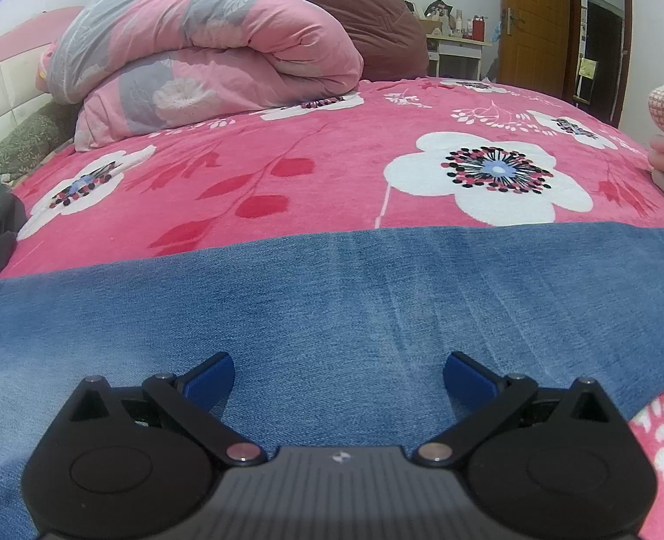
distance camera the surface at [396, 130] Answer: about 423 millimetres
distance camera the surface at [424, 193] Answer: about 290 millimetres
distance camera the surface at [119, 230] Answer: about 277 millimetres
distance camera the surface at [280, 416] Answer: about 125 millimetres
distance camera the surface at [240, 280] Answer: about 178 millimetres
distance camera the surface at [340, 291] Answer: about 171 millimetres
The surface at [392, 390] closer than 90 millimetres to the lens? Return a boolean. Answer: false
